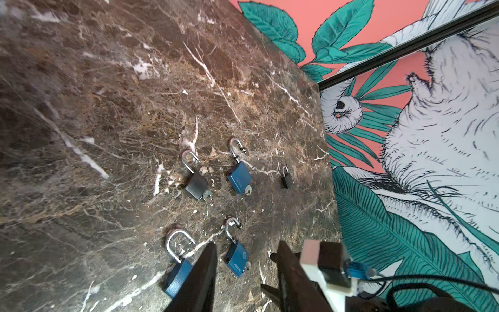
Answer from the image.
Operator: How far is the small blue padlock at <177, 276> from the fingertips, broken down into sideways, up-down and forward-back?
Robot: 80 mm left, 137 mm down and 66 mm forward
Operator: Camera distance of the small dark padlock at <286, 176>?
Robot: About 443 mm
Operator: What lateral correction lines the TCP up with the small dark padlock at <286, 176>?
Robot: 112 mm right
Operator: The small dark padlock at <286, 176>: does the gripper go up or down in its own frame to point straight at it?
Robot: Down
